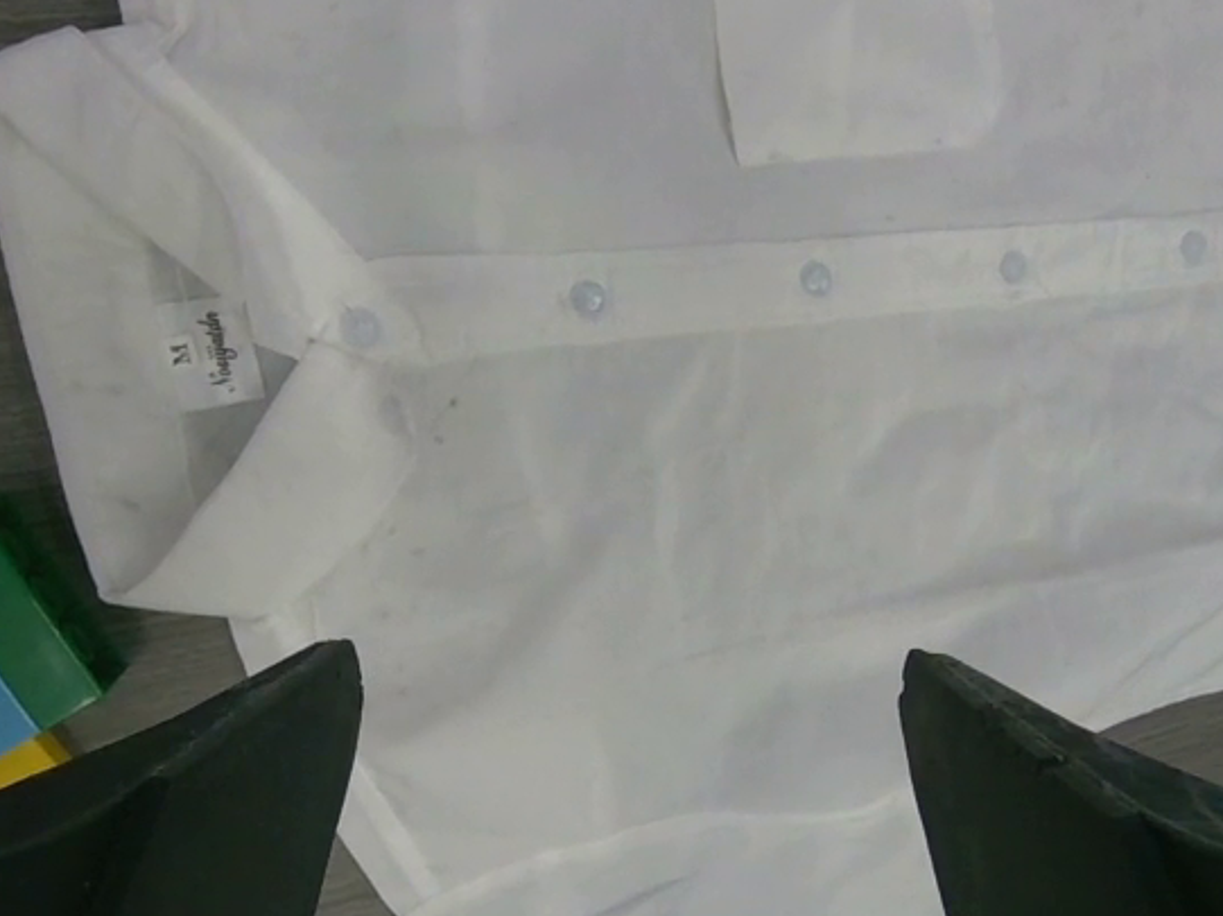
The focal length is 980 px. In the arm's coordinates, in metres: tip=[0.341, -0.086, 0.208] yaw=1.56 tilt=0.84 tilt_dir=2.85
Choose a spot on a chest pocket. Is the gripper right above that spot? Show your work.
Chest pocket: pixel (860, 73)
Going straight down, the gripper lands at: (463, 553)
Gap right in the picture: about 0.139 m
Gap up in the picture: about 0.170 m
Picture right, in the arm's axes = (cos(yaw), sin(yaw)) = (cos(1.56), sin(1.56)) = (0.011, 1.000)
Picture up, in the arm's axes = (-sin(yaw), cos(yaw)) = (-1.000, 0.011)
Move = gap right * picture right + gap up * picture up = 0.139 * (0.011, 1.000) + 0.170 * (-1.000, 0.011) = (-0.168, 0.141) m
Target = tip + move = (0.341, -0.086) + (-0.168, 0.141) = (0.173, 0.055) m
Distance to move = sqrt((-0.168)^2 + 0.141^2) = 0.219 m
Lined up (within 0.02 m)? 0.219 >= 0.02, so no
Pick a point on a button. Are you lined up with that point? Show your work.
Button: pixel (586, 295)
Going straight down, the gripper lands at: (463, 553)
Gap right in the picture: about 0.039 m
Gap up in the picture: about 0.086 m
Picture right, in the arm's axes = (cos(yaw), sin(yaw)) = (cos(1.56), sin(1.56)) = (0.011, 1.000)
Picture up, in the arm's axes = (-sin(yaw), cos(yaw)) = (-1.000, 0.011)
Move = gap right * picture right + gap up * picture up = 0.039 * (0.011, 1.000) + 0.086 * (-1.000, 0.011) = (-0.086, 0.040) m
Target = tip + move = (0.341, -0.086) + (-0.086, 0.040) = (0.255, -0.046) m
Distance to move = sqrt((-0.086)^2 + 0.040^2) = 0.095 m
Lined up (within 0.02 m)? 0.095 >= 0.02, so no
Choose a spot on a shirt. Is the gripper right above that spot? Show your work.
Shirt: pixel (674, 351)
Going straight down, the gripper lands at: (463, 553)
Gap right in the picture: about 0.071 m
Gap up in the picture: about 0.069 m
Picture right, in the arm's axes = (cos(yaw), sin(yaw)) = (cos(1.56), sin(1.56)) = (0.011, 1.000)
Picture up, in the arm's axes = (-sin(yaw), cos(yaw)) = (-1.000, 0.011)
Move = gap right * picture right + gap up * picture up = 0.071 * (0.011, 1.000) + 0.069 * (-1.000, 0.011) = (-0.068, 0.072) m
Target = tip + move = (0.341, -0.086) + (-0.068, 0.072) = (0.273, -0.014) m
Distance to move = sqrt((-0.068)^2 + 0.072^2) = 0.099 m
Lined up (within 0.02 m)? 0.099 >= 0.02, so no
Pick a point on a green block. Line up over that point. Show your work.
Green block: pixel (21, 611)
Going straight down, the gripper lands at: (463, 553)
Gap right in the picture: about -0.126 m
Gap up in the picture: about -0.011 m
Picture right, in the arm's axes = (cos(yaw), sin(yaw)) = (cos(1.56), sin(1.56)) = (0.011, 1.000)
Picture up, in the arm's axes = (-sin(yaw), cos(yaw)) = (-1.000, 0.011)
Move = gap right * picture right + gap up * picture up = -0.126 * (0.011, 1.000) + (-0.011) * (-1.000, 0.011) = (0.010, -0.126) m
Target = tip + move = (0.341, -0.086) + (0.010, -0.126) = (0.351, -0.212) m
Distance to move = sqrt(0.010^2 + (-0.126)^2) = 0.126 m
Lined up already (within 0.02 m)? 0.126 >= 0.02, so no
